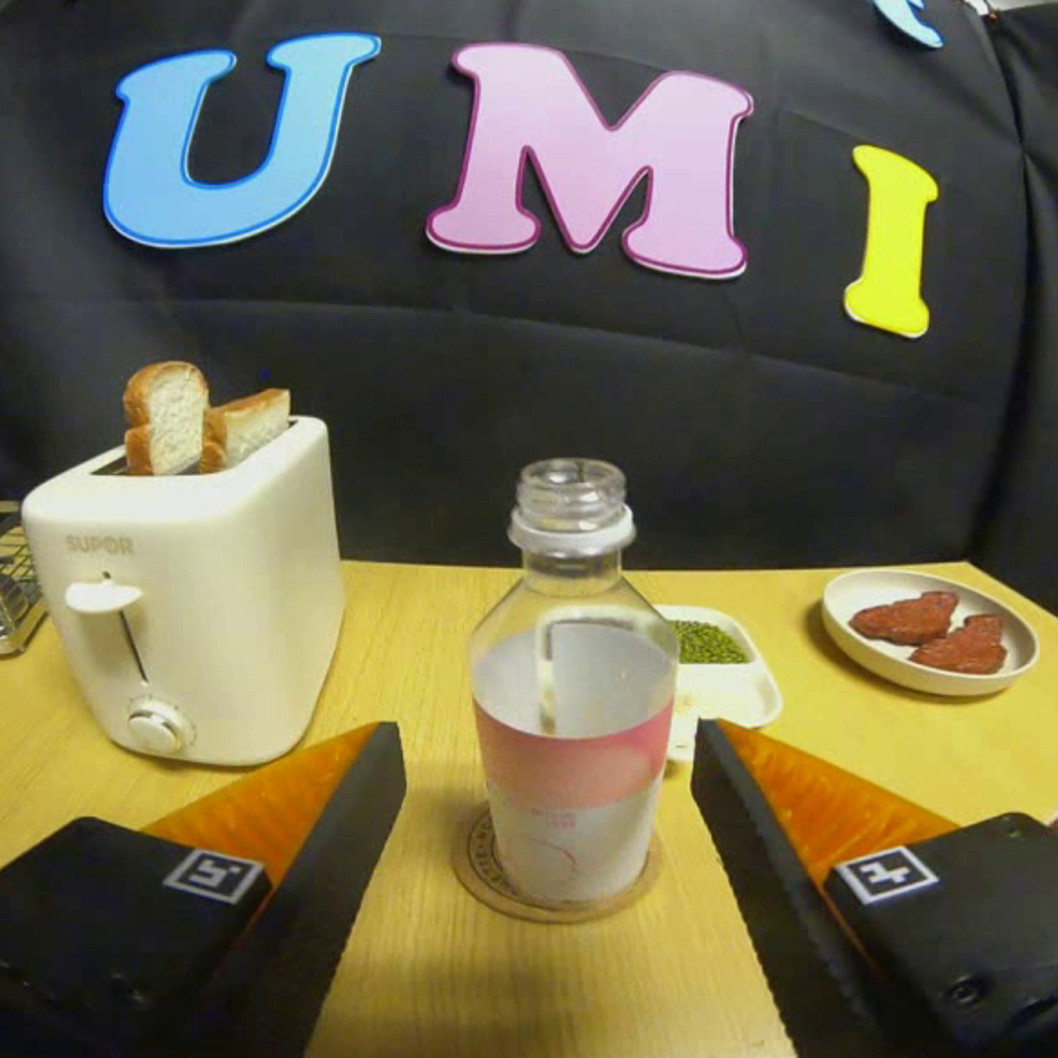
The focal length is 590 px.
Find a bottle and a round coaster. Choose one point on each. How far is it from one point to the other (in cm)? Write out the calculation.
Bottle: pixel (572, 692), depth: about 13.4 cm
Round coaster: pixel (487, 882), depth: about 18.6 cm
Difference in the image plane: about 12.5 cm
Depth difference = 18.6 - 13.4 = 5.2 cm
Straight-line distance = sqrt(difference in the image plane^2 + depth difference^2) = sqrt(12.5^2 + 5.2^2) = 13.5 cm
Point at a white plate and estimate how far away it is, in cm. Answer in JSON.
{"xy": [928, 634], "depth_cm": 40.0}
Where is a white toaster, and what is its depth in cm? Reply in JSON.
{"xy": [193, 610], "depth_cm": 20.0}
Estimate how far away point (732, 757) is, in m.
0.12
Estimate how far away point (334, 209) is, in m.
0.48
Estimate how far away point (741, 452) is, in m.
0.65
